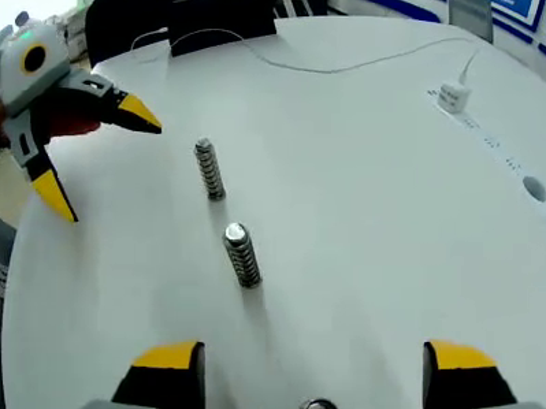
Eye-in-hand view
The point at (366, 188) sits 24 centimetres from the camera.
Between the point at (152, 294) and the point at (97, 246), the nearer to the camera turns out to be the point at (152, 294).
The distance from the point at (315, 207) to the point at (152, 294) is 15 centimetres.
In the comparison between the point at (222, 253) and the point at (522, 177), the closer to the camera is the point at (222, 253).
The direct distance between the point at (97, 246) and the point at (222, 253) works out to 12 centimetres.
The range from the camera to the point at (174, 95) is 38 centimetres.
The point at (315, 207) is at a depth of 23 centimetres.
